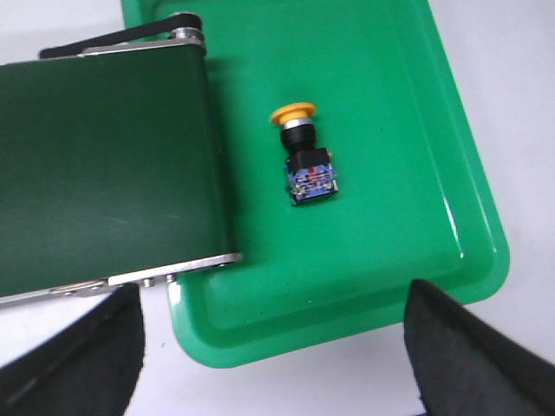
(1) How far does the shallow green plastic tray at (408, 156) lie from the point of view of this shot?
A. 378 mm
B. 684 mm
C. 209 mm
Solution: A.
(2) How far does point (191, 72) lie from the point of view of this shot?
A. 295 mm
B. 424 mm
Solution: A.
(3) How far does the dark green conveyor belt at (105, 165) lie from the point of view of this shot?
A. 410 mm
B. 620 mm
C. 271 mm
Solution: C.
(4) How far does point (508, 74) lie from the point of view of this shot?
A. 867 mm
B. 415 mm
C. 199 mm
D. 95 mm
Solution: B.
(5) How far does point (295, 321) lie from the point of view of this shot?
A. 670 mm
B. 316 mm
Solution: B.
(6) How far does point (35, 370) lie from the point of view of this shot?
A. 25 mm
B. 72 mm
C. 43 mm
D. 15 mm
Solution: B.
